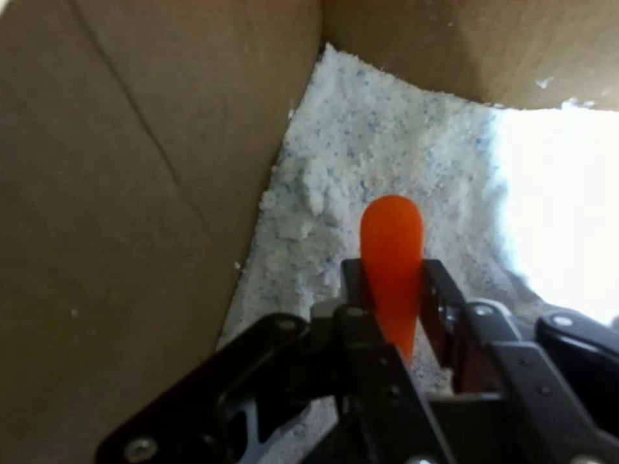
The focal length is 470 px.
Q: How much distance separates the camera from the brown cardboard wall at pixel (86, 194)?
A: about 3.4 inches
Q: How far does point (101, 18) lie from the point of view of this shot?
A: about 3.1 inches
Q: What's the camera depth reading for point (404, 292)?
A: about 6.2 inches
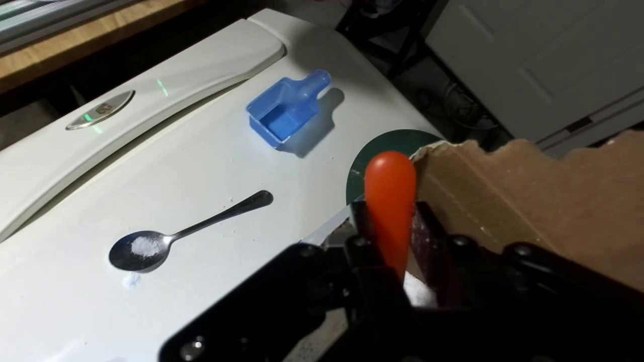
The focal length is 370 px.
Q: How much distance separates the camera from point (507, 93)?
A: about 62.7 inches
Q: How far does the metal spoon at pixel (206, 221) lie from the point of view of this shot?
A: about 16.3 inches
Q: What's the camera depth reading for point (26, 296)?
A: about 13.4 inches
